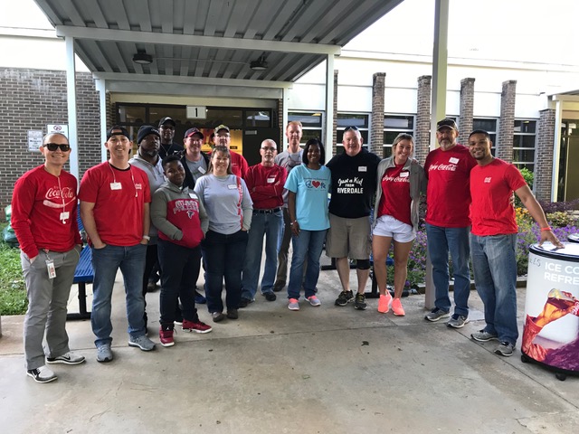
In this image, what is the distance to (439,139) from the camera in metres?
4.43

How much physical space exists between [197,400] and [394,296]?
2.69m

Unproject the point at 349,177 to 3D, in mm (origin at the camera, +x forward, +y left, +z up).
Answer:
(4832, -660, 432)

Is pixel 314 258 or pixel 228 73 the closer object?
pixel 314 258

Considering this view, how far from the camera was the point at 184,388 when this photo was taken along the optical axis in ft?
10.5

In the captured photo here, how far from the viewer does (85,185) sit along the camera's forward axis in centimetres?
341

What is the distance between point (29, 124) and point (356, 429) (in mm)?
12341

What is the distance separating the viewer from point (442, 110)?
16.6 ft

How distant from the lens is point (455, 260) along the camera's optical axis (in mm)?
4418

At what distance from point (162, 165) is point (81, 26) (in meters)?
4.40

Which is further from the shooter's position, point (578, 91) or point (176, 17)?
point (578, 91)

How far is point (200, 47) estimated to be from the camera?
845 cm

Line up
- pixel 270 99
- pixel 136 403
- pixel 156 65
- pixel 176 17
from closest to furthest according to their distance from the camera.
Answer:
pixel 136 403
pixel 176 17
pixel 156 65
pixel 270 99

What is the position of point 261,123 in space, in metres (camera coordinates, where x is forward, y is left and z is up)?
(13.62, 0.88, 2.89)

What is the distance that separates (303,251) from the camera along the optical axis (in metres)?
4.97

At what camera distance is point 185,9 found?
6.49 meters

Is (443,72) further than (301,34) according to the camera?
No

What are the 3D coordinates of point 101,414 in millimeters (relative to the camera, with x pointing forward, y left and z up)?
(2854, 1216, -1280)

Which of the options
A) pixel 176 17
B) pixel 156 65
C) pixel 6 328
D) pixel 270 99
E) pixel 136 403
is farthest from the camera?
pixel 270 99

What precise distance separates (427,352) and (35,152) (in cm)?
1177

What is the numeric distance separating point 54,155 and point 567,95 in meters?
17.9

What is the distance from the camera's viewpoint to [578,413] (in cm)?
292

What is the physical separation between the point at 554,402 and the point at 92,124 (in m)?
12.3
